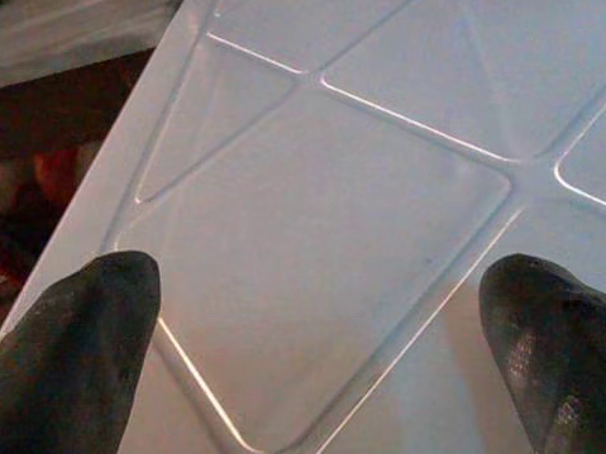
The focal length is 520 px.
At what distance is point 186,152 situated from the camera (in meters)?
0.202

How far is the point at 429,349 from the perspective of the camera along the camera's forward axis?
11.6cm

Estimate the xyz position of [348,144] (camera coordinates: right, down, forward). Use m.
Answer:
(0.016, -0.028, 0.177)

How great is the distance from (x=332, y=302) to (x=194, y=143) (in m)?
0.104

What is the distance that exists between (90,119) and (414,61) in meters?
0.281

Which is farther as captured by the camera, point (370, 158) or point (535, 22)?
point (535, 22)

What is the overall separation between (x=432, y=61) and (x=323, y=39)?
2.35 inches

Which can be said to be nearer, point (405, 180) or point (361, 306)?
point (361, 306)

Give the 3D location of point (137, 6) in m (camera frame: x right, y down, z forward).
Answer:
(-0.113, -0.150, 0.348)

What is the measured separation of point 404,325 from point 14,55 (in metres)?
0.355

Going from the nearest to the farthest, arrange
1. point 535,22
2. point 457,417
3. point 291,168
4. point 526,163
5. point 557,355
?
point 557,355 < point 457,417 < point 526,163 < point 291,168 < point 535,22

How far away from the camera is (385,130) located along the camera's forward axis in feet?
0.583

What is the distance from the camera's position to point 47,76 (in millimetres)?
356

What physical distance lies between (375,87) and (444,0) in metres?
0.071

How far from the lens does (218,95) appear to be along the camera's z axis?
228mm

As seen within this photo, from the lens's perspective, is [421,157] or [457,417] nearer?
[457,417]

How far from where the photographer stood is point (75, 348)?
6.7cm

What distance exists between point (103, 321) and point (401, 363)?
0.069m

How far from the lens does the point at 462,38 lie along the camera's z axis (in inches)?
8.17

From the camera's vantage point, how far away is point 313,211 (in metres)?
0.158

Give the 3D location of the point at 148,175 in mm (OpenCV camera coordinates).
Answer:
(-60, -20, 198)

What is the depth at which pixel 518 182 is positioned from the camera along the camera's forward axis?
0.481 feet

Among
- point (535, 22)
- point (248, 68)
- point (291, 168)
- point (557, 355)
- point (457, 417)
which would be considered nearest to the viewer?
point (557, 355)
